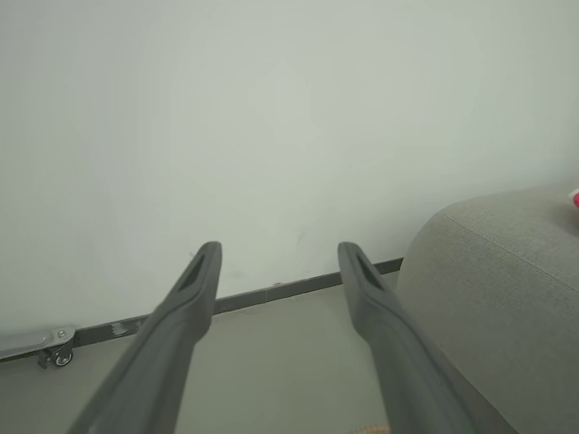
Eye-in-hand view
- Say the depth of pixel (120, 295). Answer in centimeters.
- around 65.9 cm
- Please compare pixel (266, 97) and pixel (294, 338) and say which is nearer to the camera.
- pixel (266, 97)
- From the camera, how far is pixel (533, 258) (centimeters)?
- around 39.8 cm
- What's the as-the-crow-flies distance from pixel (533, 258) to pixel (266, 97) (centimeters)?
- around 52.0 cm
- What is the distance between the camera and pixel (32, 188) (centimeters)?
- around 51.9 cm
